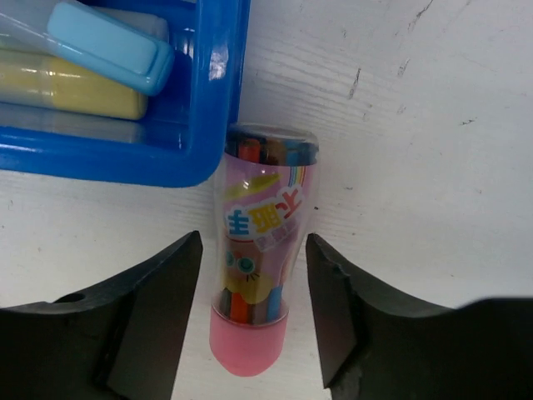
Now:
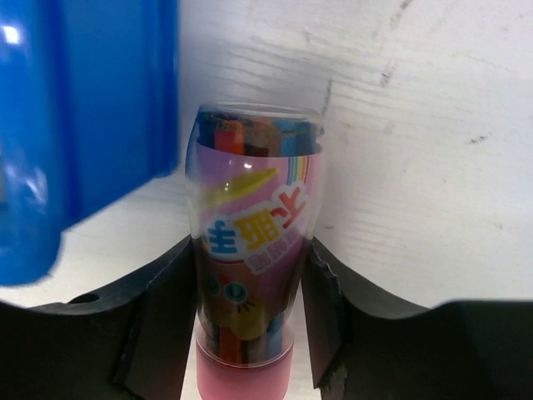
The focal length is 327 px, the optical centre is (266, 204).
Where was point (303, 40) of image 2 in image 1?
[341, 35]
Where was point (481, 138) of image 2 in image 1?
[470, 121]
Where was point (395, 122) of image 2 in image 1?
[406, 104]
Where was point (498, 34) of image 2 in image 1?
[485, 42]
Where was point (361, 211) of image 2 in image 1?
[376, 175]
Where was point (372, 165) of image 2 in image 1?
[387, 138]
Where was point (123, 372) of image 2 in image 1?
on the gripper
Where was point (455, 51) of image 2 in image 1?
[454, 52]
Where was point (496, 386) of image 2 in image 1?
on the gripper
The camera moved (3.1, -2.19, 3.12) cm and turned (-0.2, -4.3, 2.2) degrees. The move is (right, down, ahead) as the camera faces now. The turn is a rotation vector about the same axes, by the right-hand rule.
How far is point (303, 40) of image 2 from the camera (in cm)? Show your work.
In image 1: (341, 35)
Lens distortion: small
With the camera's turn undone = (341, 35) rotated by (0.2, 4.3, -2.2) degrees = (361, 27)
Shift in x = 361 - 303 = 58 px
Pixels from centre = 361 - 266 = 95 px
Depth = (focal length * move right - pixels from centre * move ahead) / shift = (327 * 3.1 - 95 * 3.12) / 58 = (1013.7 - 296.4) / 58 = 717.3 / 58 = 12.4 cm
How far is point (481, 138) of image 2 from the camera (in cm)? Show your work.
In image 1: (470, 121)
Lens distortion: small
With the camera's turn undone = (470, 121) rotated by (0.2, 4.3, -2.2) degrees = (502, 107)
Shift in y = 107 - 138 = -31 px
Pixels from centre = 107 - 204 = -97 px
Depth = (focal length * move down - pixels from centre * move ahead) / shift = (327 * (-2.19) - (-97) * 3.12) / (-31) = (-716.13 - (-302.64)) / (-31) = -413.49 / (-31) = 13.3 cm
